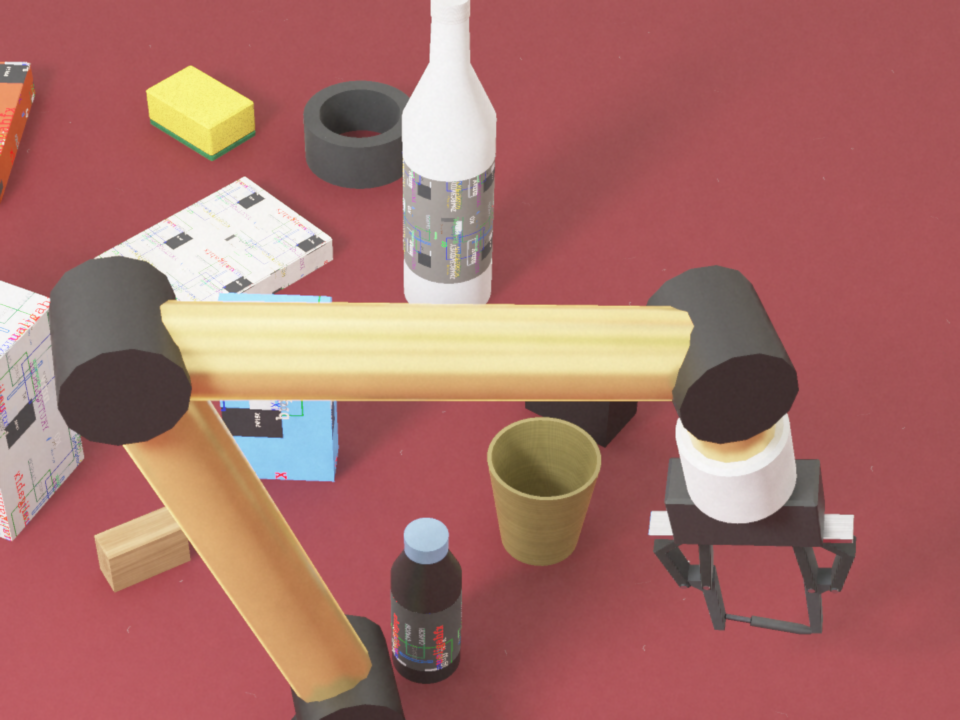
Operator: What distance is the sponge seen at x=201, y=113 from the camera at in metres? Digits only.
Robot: 1.78
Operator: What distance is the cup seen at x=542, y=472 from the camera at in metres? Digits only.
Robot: 1.45
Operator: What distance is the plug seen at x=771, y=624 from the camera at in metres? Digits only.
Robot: 1.29
